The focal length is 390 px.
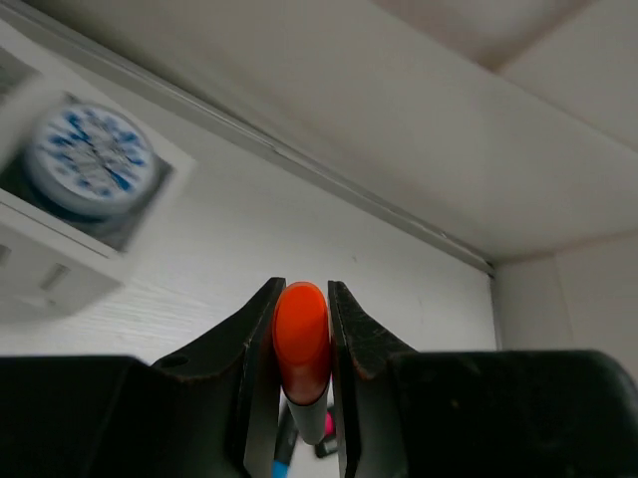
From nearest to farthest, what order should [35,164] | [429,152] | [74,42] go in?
[35,164]
[74,42]
[429,152]

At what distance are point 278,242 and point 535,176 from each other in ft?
1.27

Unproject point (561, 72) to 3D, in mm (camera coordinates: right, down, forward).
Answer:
(241, -173, 388)

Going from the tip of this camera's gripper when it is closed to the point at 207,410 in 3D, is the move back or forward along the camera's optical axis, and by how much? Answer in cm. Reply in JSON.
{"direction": "back", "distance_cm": 10.6}

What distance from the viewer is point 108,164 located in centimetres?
22.3

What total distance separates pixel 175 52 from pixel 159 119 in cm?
7.4

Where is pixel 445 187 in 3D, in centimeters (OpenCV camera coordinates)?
(19.5, -9.0, 61.7)

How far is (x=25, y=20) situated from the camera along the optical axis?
361 millimetres

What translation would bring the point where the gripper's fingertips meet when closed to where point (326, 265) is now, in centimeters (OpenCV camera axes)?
(1.2, 1.2, 37.8)

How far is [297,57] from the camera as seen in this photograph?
0.40m

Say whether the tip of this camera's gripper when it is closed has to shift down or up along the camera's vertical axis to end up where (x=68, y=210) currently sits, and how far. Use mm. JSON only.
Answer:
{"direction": "up", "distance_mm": 35}

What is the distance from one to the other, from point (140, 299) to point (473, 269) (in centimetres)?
66.6

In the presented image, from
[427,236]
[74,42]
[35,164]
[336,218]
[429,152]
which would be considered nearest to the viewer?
[35,164]

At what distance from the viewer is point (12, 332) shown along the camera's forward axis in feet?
0.95

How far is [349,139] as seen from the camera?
1.716 feet

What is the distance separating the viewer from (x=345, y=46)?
382 mm

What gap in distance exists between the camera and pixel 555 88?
40.7 centimetres

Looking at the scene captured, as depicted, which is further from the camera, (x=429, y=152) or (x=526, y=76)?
(x=429, y=152)

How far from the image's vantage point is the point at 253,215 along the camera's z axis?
46.8 centimetres

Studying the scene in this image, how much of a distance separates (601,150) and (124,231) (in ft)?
1.83

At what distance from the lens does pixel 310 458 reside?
0.43 meters

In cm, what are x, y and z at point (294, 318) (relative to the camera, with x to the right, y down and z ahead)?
(-0.7, 1.9, 10.2)

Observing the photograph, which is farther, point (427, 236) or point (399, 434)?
point (427, 236)

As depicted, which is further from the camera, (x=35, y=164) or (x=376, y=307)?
(x=376, y=307)

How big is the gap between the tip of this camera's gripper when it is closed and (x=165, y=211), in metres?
0.15

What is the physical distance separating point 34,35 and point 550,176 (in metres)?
0.64

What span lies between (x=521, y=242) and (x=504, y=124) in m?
0.41
